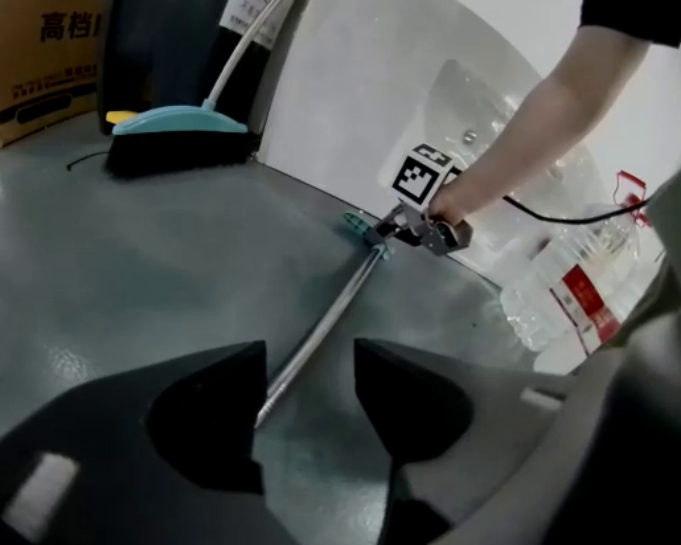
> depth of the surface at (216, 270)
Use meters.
0.208
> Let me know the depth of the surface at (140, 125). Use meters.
0.158
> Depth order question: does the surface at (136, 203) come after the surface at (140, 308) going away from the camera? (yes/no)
Yes
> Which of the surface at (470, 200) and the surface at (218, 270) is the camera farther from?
surface at (470, 200)
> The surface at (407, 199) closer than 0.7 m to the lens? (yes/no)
Yes
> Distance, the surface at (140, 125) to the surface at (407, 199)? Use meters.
0.419
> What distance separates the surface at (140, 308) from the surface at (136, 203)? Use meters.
0.176
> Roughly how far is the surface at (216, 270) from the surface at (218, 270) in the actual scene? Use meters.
0.003
